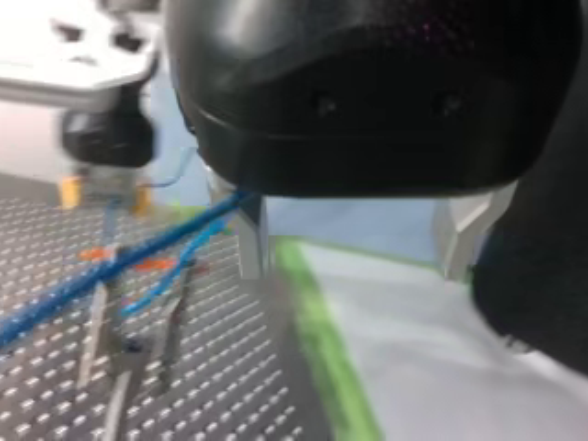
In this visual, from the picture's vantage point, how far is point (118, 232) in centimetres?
57.1

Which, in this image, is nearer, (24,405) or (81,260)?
(24,405)

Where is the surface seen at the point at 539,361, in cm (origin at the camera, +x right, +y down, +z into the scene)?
(28.4, 16.3, 63.5)

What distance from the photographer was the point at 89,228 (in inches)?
22.04

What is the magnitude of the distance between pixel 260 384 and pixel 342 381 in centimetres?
7.6

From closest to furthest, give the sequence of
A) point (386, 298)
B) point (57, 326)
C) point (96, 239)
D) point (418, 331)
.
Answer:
point (57, 326) → point (96, 239) → point (418, 331) → point (386, 298)

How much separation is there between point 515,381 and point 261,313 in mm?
276

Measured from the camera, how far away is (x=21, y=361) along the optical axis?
36.2 cm

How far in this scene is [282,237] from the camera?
0.701 m

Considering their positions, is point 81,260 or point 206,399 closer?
point 206,399

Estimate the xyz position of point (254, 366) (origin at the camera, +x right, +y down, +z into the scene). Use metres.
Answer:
(-0.031, 0.114, 0.431)

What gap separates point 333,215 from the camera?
841 millimetres

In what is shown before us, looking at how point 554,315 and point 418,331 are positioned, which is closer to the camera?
point 418,331

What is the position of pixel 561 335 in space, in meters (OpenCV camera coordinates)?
(0.313, 0.134, 0.643)

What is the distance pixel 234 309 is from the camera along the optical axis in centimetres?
50.3

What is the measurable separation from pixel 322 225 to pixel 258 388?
42.8 centimetres

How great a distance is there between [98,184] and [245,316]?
6.54 inches

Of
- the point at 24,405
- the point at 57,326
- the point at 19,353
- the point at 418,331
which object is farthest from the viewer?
the point at 418,331

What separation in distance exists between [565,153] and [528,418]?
0.270 meters

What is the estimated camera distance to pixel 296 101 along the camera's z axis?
3.12 inches

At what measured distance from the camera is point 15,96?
0.323 meters

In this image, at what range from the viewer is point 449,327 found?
62.6cm

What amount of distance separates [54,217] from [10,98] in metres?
0.256
